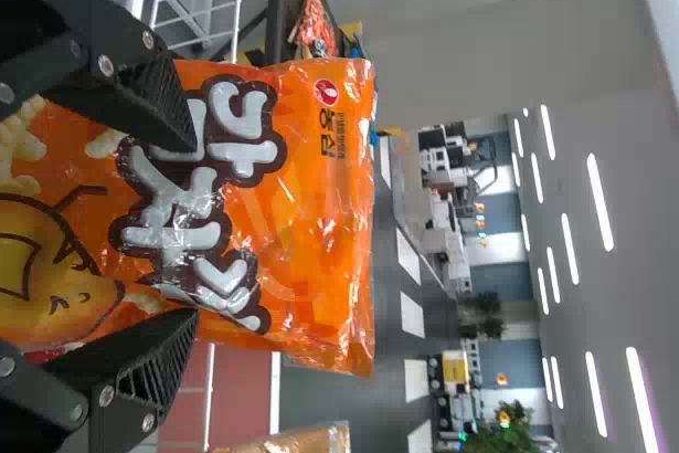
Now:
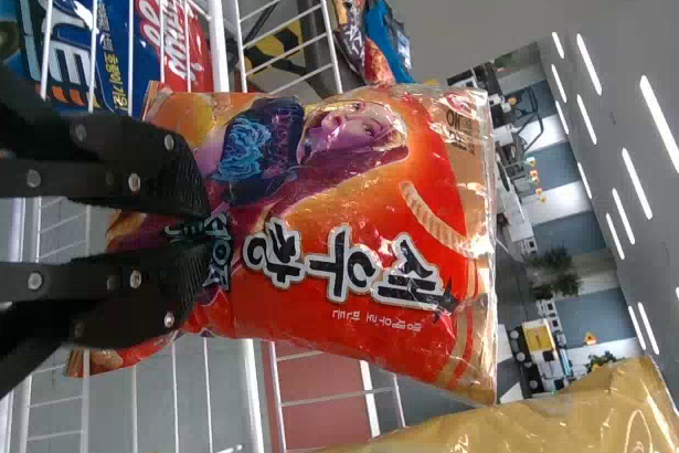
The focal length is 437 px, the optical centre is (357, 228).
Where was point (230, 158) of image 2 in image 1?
moved
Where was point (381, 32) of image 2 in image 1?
hidden
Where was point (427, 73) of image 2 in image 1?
[392, 120]
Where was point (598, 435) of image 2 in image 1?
out of view
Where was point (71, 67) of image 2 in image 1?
out of view
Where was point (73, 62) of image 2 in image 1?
out of view
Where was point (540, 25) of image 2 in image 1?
[506, 101]
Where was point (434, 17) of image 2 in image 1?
[408, 71]
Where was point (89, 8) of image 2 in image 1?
out of view
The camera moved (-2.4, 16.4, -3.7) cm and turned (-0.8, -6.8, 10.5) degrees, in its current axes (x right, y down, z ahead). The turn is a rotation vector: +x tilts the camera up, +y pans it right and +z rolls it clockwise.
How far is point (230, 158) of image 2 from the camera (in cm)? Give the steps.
Match in image 1: it moved, so can't triangulate
Estimated depth ≈ 14.5 cm
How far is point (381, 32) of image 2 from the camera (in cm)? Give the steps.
Match in image 1: hidden, so can't triangulate
Estimated depth ≈ 152.0 cm
